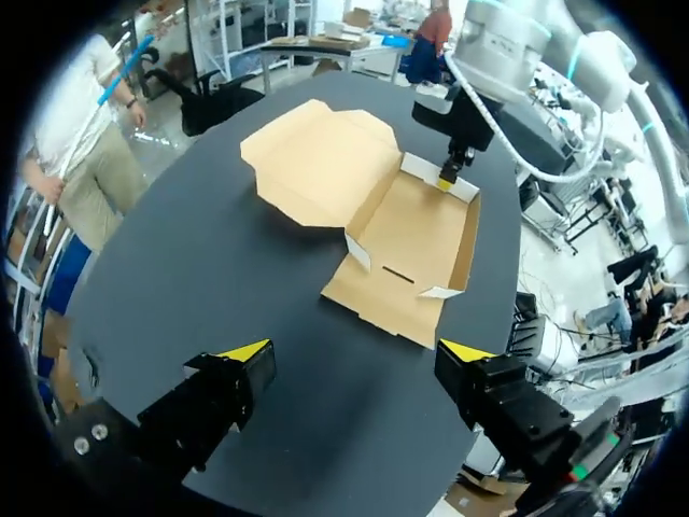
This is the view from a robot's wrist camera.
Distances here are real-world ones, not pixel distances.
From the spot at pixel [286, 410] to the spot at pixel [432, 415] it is 168 mm.
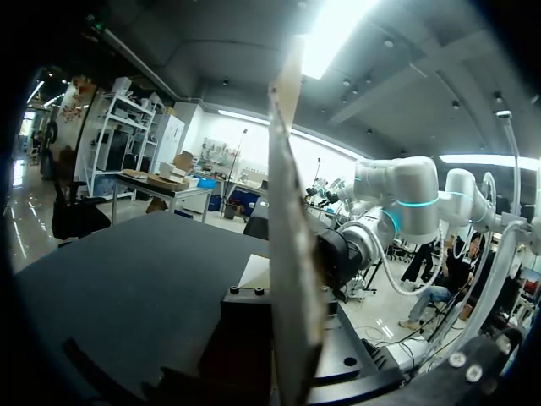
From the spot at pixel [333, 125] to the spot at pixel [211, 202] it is 3638 mm.
